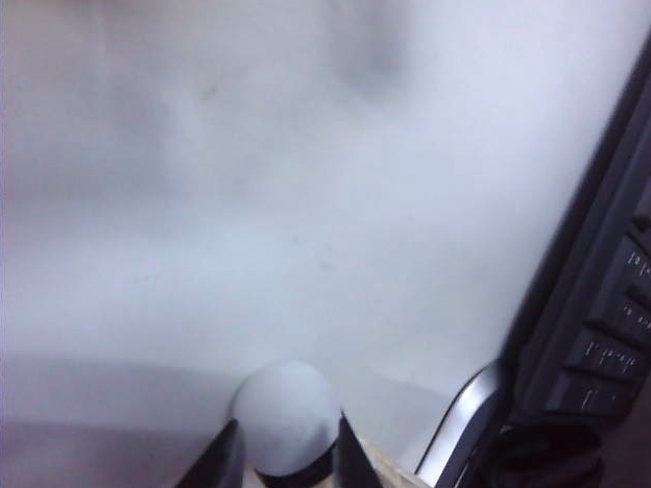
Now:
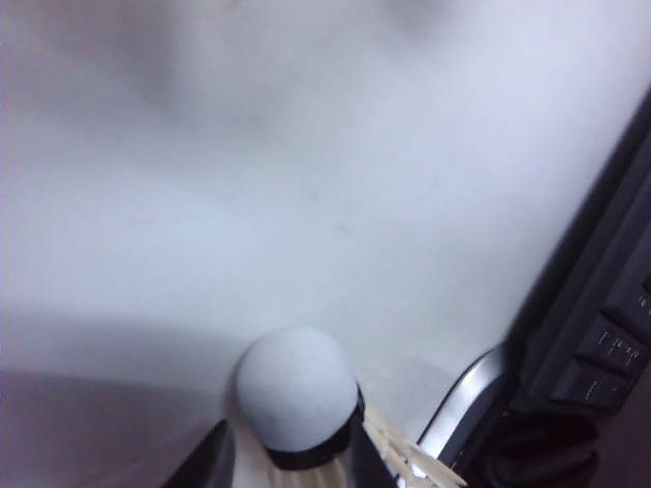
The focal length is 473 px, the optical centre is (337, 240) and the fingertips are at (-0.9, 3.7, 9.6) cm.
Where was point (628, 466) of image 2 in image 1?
[639, 473]
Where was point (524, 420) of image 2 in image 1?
[525, 433]
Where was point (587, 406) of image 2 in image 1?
[586, 415]
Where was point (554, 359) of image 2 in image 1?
[543, 371]
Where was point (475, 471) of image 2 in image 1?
[482, 485]
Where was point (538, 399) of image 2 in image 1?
[532, 411]
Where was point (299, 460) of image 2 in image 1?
[291, 482]
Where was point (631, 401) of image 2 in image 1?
[638, 408]
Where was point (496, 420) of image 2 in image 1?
[495, 437]
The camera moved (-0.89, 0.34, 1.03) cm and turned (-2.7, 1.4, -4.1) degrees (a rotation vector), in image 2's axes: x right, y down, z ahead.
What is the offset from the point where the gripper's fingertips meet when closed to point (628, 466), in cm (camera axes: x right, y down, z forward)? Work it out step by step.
Match in image 1: (639, 473)
Lens distortion: small
With the camera's turn undone = (639, 473) rotated by (2.7, -1.4, 4.1) degrees = (601, 462)
Parallax in x = 601 - 628 = -27 px
Pixels from centre = 601 - 337 = 264 px
Depth = (focal length × move right - pixels from centre × move ahead) / parallax = (473 × (-0.89) - 264 × 1.03) / (-27) = (-420.97 - 271.92) / (-27) = -692.89 / (-27) = 25.7 cm
Right of the camera = (x - centre x) × depth / focal length = (628 - 337) × 25.7 / 473 = 15.8 cm
Down from the camera = (y - centre y) × depth / focal length = (466 - 240) × 25.7 / 473 = 12.3 cm
Offset = (right, down, depth) - fingertips = (15.8, 12.3, 25.7) - (-0.9, 3.7, 9.6) = (16.7, 8.6, 16.1) cm
Between the fingers? no
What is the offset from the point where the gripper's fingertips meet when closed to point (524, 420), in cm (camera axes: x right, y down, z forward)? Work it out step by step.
Match in image 1: (525, 433)
Lens distortion: small
With the camera's turn undone = (525, 433) rotated by (2.7, -1.4, 4.1) degrees = (495, 418)
Parallax in x = 495 - 524 = -29 px
Pixels from centre = 495 - 337 = 158 px
Depth = (focal length × move right - pixels from centre × move ahead) / parallax = (473 × (-0.89) - 158 × 1.03) / (-29) = (-420.97 - 162.74) / (-29) = -583.71 / (-29) = 20.1 cm
Right of the camera = (x - centre x) × depth / focal length = (524 - 337) × 20.1 / 473 = 7.9 cm
Down from the camera = (y - centre y) × depth / focal length = (420 - 240) × 20.1 / 473 = 7.6 cm
Offset = (right, down, depth) - fingertips = (7.9, 7.6, 20.1) - (-0.9, 3.7, 9.6) = (8.8, 3.9, 10.5) cm
Between the fingers? no
